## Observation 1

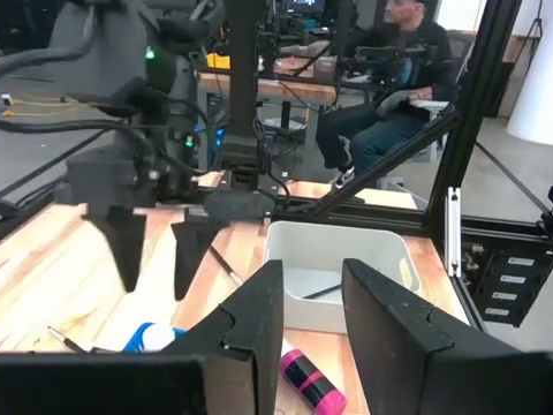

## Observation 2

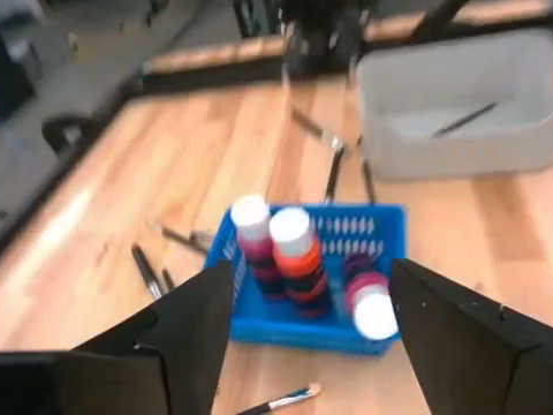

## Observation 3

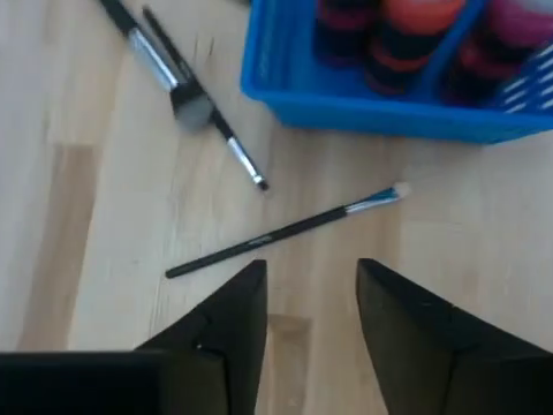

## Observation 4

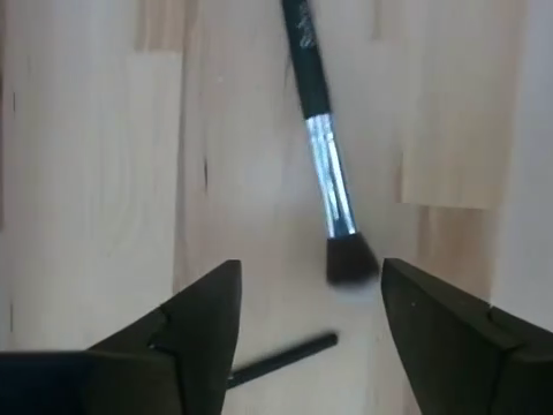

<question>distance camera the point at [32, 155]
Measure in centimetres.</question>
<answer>About 16.7 cm from the camera.</answer>
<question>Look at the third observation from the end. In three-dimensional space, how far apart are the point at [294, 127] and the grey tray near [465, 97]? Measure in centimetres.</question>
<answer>Looks like 21.8 cm.</answer>
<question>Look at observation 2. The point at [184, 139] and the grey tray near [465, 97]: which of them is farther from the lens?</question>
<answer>That's the point at [184, 139].</answer>
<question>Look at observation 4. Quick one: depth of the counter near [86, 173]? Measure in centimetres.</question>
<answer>Looks like 16.3 cm.</answer>
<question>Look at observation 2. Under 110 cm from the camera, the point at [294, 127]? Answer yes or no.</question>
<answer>yes</answer>
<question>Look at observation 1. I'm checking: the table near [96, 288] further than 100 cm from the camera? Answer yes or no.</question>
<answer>no</answer>
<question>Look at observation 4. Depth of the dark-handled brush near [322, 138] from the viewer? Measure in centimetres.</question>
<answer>The depth is 14.4 cm.</answer>
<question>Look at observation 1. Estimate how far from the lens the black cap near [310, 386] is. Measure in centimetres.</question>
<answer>The depth is 37.6 cm.</answer>
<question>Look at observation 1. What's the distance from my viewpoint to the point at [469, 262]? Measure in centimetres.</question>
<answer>Its depth is about 72.2 cm.</answer>
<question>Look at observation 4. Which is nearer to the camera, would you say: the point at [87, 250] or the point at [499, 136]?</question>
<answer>The point at [499, 136] sits closer.</answer>
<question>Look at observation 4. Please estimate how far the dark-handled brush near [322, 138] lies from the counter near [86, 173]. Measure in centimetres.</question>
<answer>Roughly 10.4 cm.</answer>
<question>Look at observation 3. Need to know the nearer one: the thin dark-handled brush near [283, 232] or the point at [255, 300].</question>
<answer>The point at [255, 300] is closest.</answer>
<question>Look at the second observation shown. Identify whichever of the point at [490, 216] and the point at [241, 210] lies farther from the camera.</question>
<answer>I think the point at [490, 216].</answer>
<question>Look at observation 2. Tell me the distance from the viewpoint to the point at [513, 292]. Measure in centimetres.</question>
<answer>That's 28.2 cm.</answer>
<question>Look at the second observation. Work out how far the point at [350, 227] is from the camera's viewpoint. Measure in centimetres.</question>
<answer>32.0 cm or so.</answer>
